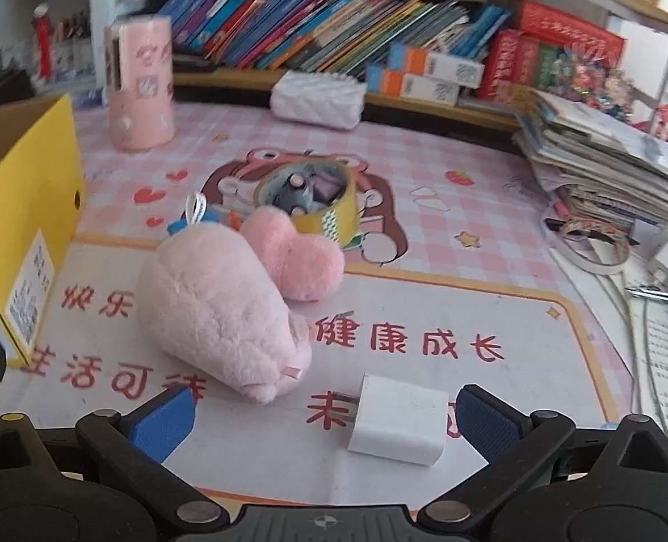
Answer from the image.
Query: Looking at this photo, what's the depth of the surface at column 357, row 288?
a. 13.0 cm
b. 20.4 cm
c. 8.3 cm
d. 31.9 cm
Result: d
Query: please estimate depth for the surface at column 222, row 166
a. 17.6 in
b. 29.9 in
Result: a
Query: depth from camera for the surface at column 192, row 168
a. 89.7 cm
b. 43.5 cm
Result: b
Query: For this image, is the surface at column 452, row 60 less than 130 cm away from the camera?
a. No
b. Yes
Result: b
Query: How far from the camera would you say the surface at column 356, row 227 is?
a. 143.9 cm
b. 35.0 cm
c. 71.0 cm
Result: b
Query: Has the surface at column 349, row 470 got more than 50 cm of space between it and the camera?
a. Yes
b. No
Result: b
